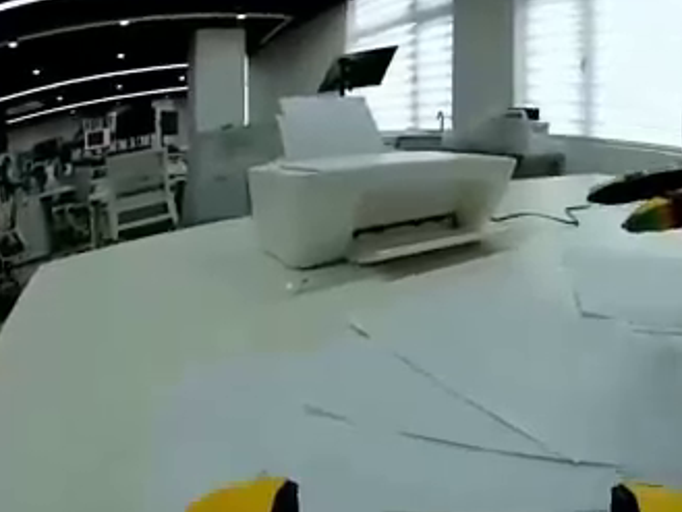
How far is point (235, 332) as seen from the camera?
18.18 inches

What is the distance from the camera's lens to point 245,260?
0.72m

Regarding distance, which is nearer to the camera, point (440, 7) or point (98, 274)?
point (98, 274)

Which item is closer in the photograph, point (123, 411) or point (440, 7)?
point (123, 411)

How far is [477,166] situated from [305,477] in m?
0.58

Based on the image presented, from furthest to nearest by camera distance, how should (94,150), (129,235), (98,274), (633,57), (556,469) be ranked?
(94,150)
(129,235)
(633,57)
(98,274)
(556,469)

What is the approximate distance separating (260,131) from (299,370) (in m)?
1.26

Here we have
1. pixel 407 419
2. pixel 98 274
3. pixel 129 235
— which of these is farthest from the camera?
pixel 129 235

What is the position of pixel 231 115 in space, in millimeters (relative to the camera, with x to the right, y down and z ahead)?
(-1537, -1862, 5538)

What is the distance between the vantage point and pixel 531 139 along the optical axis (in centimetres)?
237.3

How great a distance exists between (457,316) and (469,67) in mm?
3205

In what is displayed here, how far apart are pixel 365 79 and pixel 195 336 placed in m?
2.71

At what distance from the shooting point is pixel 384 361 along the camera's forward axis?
0.38m

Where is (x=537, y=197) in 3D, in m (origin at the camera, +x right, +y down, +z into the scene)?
(0.561, -0.176, 1.164)

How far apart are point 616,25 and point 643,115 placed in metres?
0.62

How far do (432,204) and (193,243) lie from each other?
486 mm

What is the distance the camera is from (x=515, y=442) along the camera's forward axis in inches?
9.91

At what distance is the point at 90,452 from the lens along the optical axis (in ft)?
0.88

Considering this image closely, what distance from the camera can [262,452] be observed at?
27.3cm

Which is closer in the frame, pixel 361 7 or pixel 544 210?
pixel 544 210

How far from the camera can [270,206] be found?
680 millimetres

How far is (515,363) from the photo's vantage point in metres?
0.35

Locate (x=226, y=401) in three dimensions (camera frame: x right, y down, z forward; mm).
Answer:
(-97, 114, 335)
